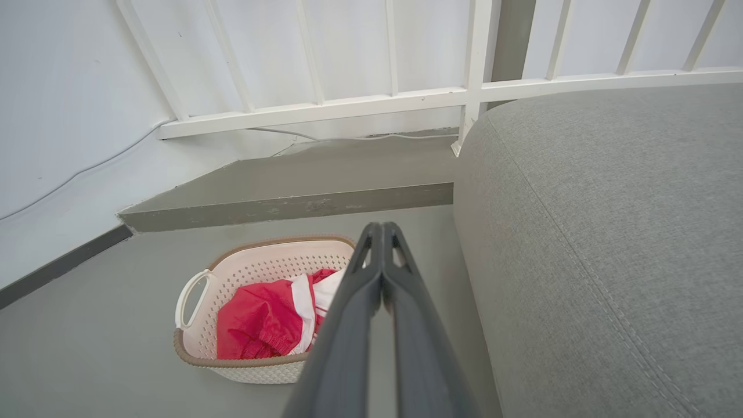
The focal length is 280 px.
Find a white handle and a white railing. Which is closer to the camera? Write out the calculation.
White handle: pixel (205, 274), depth: about 49.0 cm
White railing: pixel (476, 93), depth: about 74.1 cm
Depths: 49.0 < 74.1
Closer to the camera: white handle
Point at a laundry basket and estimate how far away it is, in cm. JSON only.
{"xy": [271, 260], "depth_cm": 56.2}
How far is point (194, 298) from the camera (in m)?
0.630
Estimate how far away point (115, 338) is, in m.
0.576
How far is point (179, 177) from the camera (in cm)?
87.4
